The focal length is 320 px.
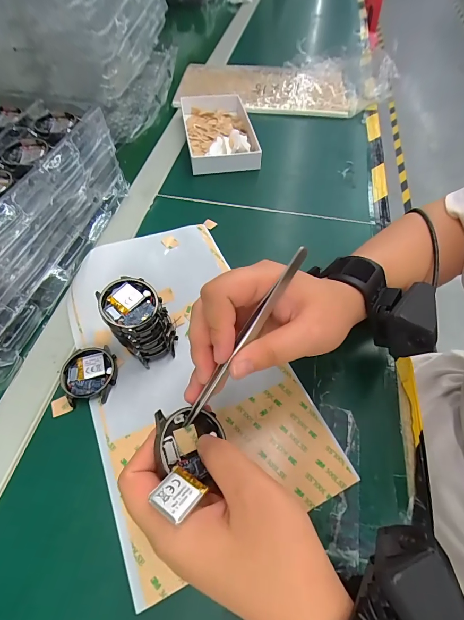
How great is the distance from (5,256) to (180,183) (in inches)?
10.63

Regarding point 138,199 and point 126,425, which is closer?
point 126,425

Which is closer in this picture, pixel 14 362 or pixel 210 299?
pixel 210 299

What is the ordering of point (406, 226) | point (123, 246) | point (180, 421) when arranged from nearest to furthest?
point (180, 421), point (406, 226), point (123, 246)

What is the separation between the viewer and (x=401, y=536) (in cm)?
15.1

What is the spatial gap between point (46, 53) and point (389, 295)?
18.63 inches

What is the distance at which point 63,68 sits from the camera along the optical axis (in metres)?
0.39

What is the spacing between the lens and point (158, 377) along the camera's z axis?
281 millimetres

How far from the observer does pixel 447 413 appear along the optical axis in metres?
0.34

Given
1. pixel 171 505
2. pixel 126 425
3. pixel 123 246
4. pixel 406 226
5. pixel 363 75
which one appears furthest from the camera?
pixel 363 75

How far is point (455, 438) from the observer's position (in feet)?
1.04

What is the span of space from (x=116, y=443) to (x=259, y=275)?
0.579 feet

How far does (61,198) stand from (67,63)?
0.675 feet

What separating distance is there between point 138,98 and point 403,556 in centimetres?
63.1

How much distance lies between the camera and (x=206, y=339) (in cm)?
19.2

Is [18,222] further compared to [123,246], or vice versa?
[123,246]

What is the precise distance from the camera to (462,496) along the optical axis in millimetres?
283

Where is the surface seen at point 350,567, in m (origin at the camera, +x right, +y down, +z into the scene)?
(0.077, 0.169, 0.208)

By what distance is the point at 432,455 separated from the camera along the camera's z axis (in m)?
0.32

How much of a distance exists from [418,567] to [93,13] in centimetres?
53.5

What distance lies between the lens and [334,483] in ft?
0.77

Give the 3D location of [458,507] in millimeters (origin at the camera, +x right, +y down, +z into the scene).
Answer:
(201, 175, 280)

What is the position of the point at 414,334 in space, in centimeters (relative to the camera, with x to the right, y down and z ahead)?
(12.1, 1.6, 21.0)
